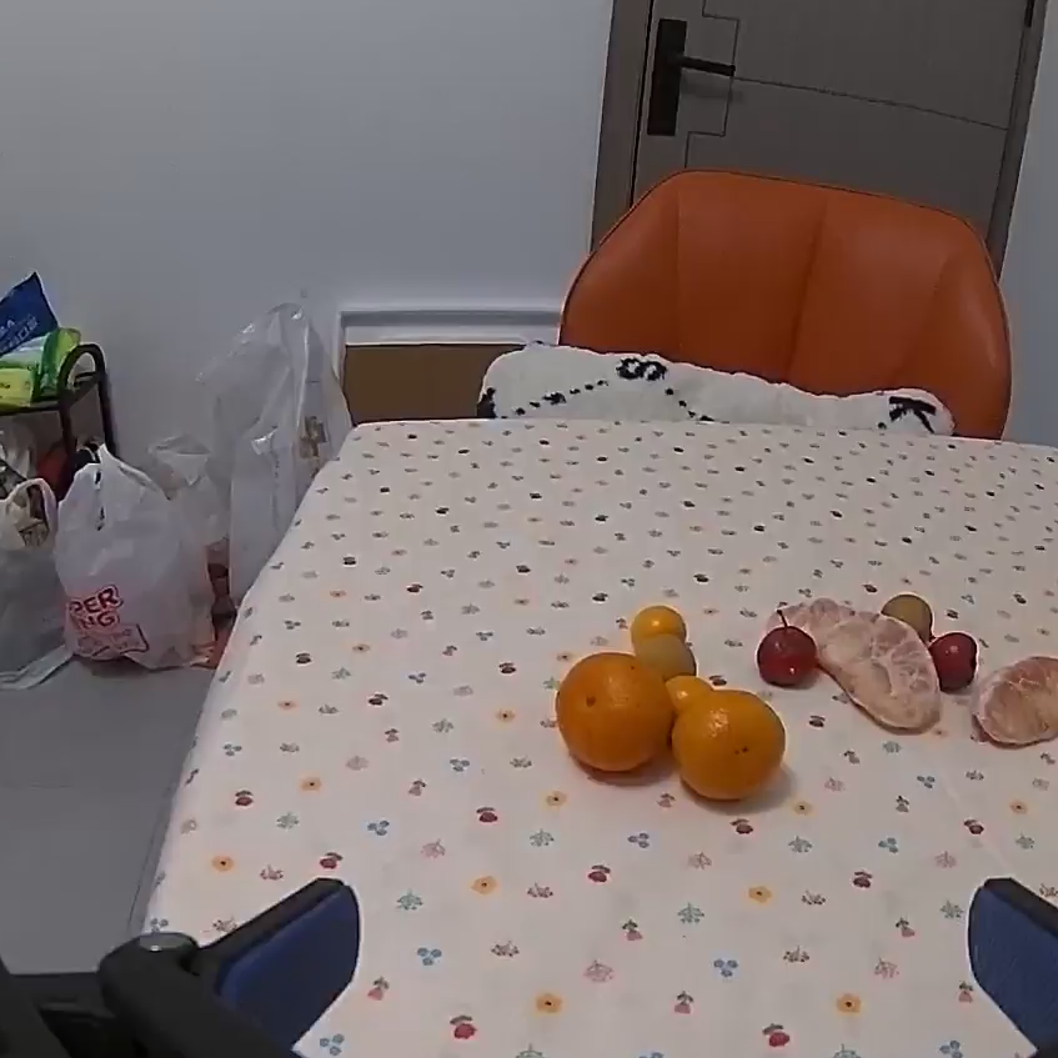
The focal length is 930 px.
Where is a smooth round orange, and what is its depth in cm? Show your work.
Pixel: (613, 713)
Edges: (588, 657), (637, 765)
Size in the image = sqrt((637 - 588)^2 + (765 - 657)^2) = 119 px
Real size ≈ 4.2 cm
Distance from the camera = focal length * real size / size in the image = 930 * 4.2 / 119 = 32.8 cm
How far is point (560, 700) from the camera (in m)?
0.333
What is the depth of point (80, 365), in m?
1.492
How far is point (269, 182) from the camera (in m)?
1.475
